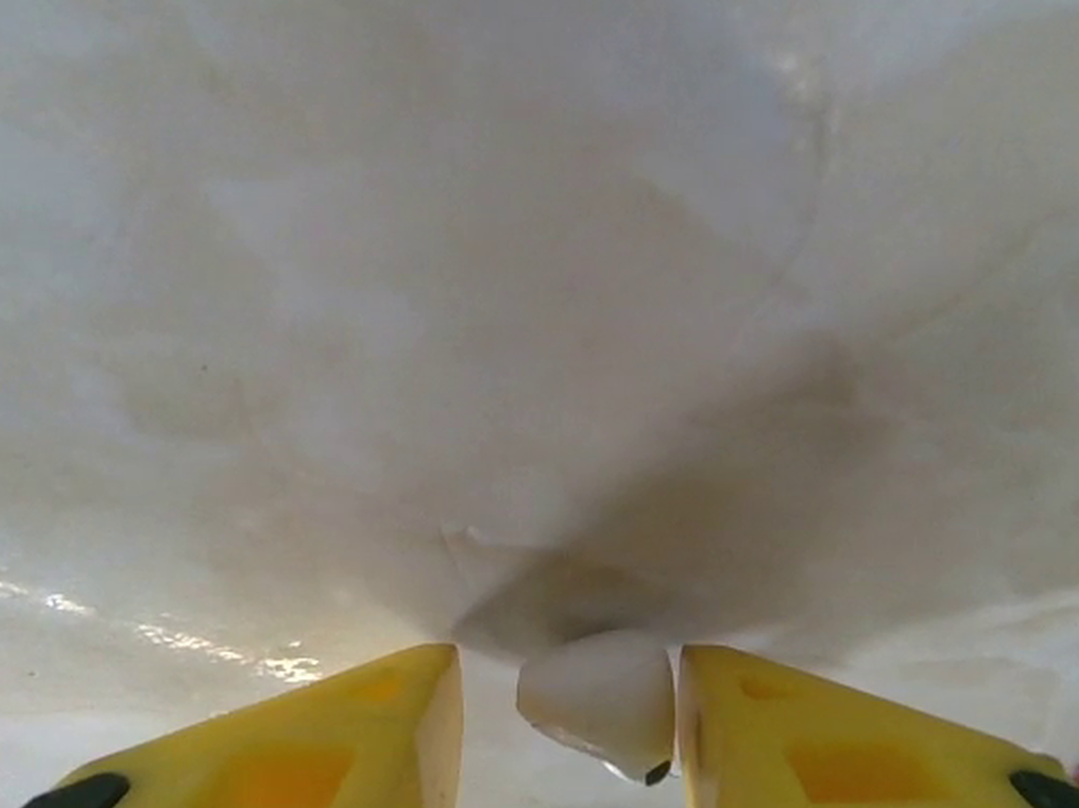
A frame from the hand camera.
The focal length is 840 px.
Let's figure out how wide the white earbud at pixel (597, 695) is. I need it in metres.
0.017 metres
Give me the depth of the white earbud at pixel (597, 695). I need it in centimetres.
8.6 centimetres
